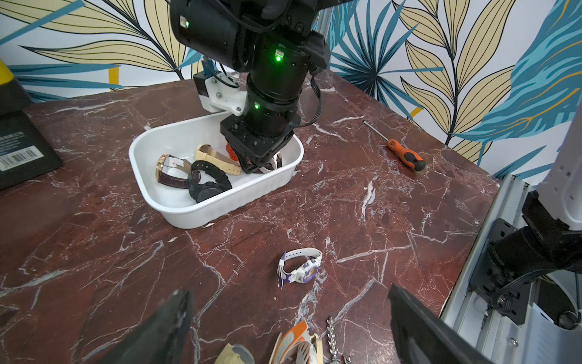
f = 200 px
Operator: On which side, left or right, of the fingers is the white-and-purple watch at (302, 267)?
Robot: right
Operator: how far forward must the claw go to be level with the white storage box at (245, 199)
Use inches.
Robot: 8.2
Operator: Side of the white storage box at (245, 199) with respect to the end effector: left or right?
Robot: left
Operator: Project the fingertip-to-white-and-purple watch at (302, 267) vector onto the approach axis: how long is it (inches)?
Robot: 5.0
